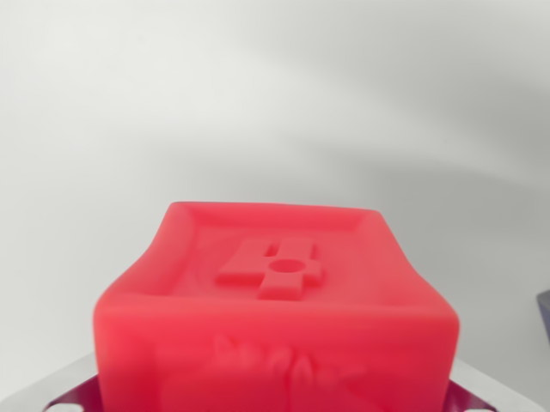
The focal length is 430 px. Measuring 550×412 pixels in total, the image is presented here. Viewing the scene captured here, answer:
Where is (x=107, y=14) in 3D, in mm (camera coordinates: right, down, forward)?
(-79, -88, 200)

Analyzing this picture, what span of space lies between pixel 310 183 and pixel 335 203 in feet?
0.056

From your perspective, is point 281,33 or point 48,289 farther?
point 48,289

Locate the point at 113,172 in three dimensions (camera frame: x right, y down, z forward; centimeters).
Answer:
(-8.5, -1.7, 22.1)

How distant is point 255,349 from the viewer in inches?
2.74

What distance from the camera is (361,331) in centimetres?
6.9

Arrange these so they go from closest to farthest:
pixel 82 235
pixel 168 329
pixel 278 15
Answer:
pixel 168 329 < pixel 278 15 < pixel 82 235

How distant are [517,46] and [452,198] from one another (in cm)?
7.6

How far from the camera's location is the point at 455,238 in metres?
0.230

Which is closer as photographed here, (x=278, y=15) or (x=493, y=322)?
(x=278, y=15)

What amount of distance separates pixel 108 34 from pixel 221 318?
0.180m

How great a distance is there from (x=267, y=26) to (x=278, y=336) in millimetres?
168

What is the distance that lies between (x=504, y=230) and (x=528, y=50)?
0.089 meters

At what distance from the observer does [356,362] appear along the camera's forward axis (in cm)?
7.1

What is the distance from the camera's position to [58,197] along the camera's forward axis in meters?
0.225

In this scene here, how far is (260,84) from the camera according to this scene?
0.208 metres

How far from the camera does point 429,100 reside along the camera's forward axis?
0.210m

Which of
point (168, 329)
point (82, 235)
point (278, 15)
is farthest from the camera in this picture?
point (82, 235)

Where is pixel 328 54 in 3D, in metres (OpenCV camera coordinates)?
(0.022, -0.071, 0.204)

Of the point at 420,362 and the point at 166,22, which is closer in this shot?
the point at 420,362

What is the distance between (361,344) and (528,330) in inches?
8.72

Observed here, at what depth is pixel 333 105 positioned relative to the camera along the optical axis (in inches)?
8.28

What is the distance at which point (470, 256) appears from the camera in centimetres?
23.3
